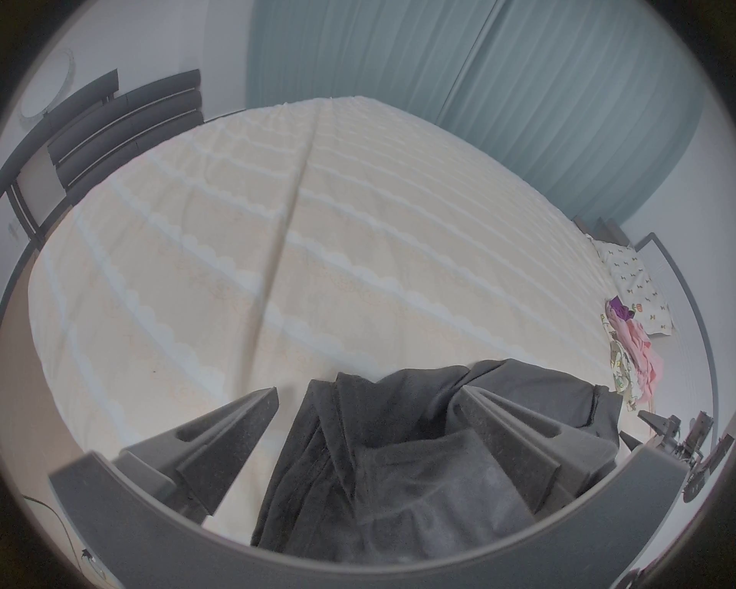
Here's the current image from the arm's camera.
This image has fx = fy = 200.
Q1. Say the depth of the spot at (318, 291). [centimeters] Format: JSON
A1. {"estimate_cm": 16.8}

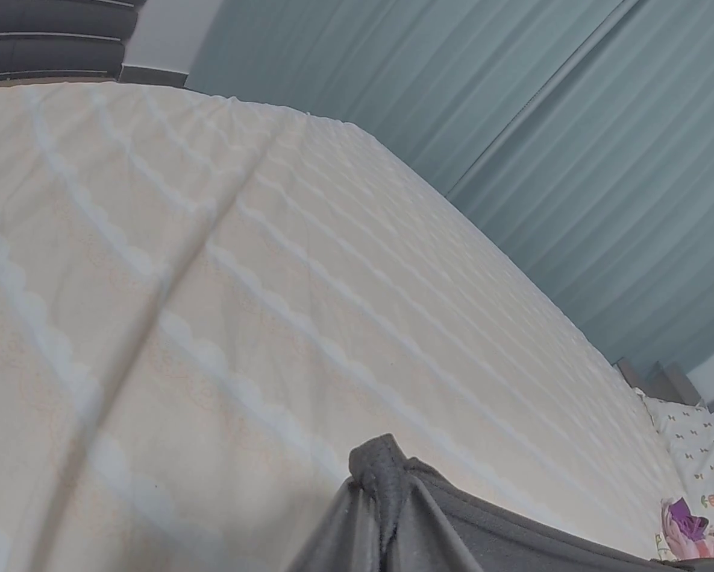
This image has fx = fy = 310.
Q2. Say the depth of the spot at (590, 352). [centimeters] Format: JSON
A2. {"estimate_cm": 89.6}

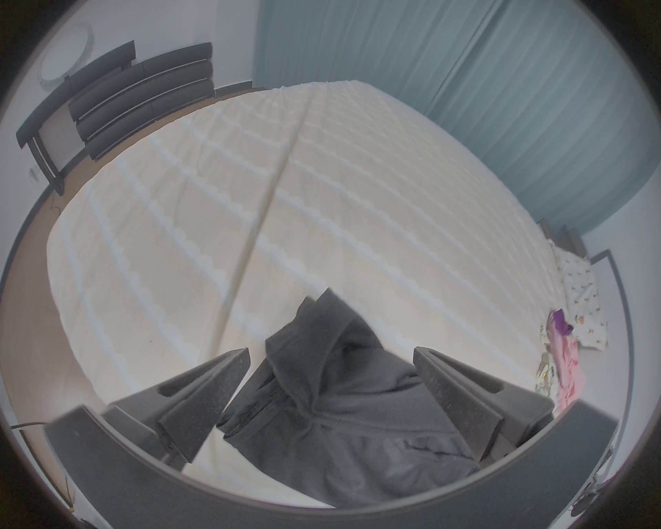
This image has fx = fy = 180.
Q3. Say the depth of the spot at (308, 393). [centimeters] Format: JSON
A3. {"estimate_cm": 14.6}

